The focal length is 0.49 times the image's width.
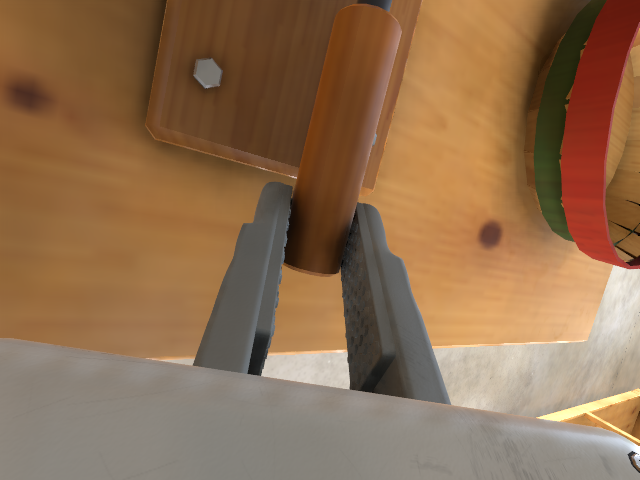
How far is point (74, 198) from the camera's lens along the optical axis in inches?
5.37

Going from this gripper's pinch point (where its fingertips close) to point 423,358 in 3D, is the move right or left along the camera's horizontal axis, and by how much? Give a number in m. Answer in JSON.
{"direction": "right", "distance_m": 0.024}

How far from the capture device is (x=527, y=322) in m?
0.35

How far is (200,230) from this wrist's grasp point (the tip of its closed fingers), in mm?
63

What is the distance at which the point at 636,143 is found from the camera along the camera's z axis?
1.163 ft

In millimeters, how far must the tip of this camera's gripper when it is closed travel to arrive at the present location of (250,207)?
46

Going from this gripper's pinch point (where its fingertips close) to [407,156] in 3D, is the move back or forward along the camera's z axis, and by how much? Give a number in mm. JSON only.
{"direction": "forward", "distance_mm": 75}

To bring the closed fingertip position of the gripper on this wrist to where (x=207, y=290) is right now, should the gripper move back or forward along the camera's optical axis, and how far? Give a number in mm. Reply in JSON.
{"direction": "forward", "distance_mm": 27}

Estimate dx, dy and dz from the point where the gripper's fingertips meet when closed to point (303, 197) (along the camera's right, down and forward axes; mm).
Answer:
(-4, 3, -32)

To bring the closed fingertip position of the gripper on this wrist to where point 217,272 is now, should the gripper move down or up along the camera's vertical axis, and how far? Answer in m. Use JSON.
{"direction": "down", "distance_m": 0.035}

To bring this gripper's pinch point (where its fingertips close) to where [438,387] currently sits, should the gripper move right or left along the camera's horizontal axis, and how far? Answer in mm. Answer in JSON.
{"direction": "right", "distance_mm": 26}

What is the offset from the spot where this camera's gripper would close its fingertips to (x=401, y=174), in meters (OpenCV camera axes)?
(0.056, -0.026, 0.076)

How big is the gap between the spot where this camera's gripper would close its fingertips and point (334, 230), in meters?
0.04

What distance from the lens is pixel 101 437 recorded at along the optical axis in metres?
0.04

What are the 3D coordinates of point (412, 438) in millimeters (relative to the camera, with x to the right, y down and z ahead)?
(13, 27, 45)

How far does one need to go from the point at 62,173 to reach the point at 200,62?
0.07 m

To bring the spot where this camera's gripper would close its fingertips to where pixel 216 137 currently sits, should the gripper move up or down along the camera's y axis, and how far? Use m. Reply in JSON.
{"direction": "up", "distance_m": 0.026}

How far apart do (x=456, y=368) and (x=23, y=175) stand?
174.5cm

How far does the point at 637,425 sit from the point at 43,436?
14.390 feet

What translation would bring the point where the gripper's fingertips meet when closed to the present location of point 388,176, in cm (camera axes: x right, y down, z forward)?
(4.6, -2.4, 7.1)
